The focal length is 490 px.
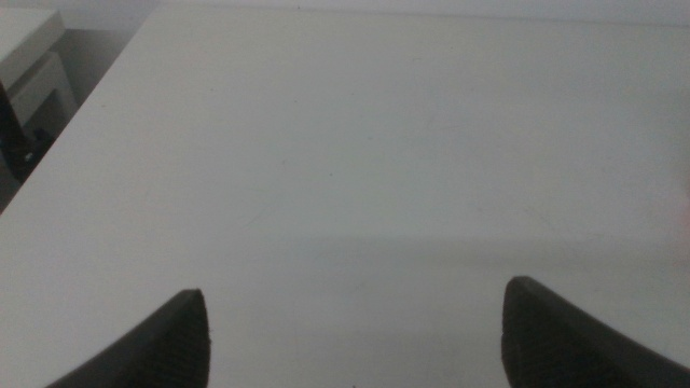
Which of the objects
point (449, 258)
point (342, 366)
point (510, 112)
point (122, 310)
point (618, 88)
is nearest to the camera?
point (342, 366)

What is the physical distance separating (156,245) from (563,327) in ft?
0.85

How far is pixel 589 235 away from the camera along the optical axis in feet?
1.02

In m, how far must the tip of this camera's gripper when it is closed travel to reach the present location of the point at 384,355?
0.14

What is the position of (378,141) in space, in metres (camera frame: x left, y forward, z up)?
(-0.023, 0.387, 0.044)

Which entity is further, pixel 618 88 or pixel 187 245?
pixel 618 88

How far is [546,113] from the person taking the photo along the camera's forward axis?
0.42 meters

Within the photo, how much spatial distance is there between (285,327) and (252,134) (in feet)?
0.60

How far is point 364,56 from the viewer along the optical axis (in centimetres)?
50.3

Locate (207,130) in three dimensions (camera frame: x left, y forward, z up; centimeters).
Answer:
(11.4, 39.1, 5.2)

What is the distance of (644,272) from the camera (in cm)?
28.9

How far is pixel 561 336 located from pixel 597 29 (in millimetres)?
587

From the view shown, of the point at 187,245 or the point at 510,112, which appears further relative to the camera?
the point at 510,112

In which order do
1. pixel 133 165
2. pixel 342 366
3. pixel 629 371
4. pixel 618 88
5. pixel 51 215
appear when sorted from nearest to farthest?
1. pixel 629 371
2. pixel 342 366
3. pixel 51 215
4. pixel 133 165
5. pixel 618 88

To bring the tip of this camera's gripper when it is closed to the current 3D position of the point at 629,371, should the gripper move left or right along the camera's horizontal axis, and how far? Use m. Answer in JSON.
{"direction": "right", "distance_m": 0.039}

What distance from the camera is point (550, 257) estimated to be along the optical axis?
0.30 metres

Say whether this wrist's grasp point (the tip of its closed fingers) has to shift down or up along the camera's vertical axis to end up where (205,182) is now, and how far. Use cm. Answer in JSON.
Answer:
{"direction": "up", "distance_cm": 3.8}

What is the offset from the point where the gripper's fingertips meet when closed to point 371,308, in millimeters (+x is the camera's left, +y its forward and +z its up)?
(-8, 147, -33)

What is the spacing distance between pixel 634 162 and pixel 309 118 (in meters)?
0.26

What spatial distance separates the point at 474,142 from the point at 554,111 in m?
0.09

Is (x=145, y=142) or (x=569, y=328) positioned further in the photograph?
(x=145, y=142)

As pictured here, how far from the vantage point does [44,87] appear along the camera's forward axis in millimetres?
548

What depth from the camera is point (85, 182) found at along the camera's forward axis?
34.0cm

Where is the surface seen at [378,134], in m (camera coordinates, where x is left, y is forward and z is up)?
(-0.023, 0.395, 0.051)

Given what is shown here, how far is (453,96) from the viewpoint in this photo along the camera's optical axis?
0.44 meters

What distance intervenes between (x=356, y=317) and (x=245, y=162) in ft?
0.52

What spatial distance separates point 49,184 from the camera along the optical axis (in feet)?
1.11
